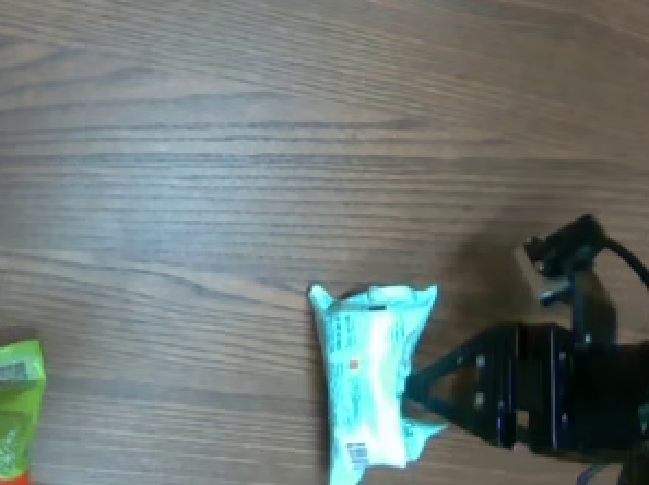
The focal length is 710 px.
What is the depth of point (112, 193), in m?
0.430
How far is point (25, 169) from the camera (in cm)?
41.7
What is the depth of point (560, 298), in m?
0.414
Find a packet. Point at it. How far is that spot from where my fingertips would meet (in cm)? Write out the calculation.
Where the fingertips would meet: pixel (221, 482), depth ~ 9.5 cm
Packet: pixel (372, 320), depth ~ 45.1 cm
Forward = object depth - fingertip depth = 45.1 - 9.5 = 35.6 cm
Right of the fingertips ~ 9.3 cm
Down from the fingertips ~ 2.2 cm
Straight-line distance = sqrt(forward**2 + right**2 + down**2) = sqrt(35.6**2 + 9.3**2 + 2.2**2) = 36.9 cm
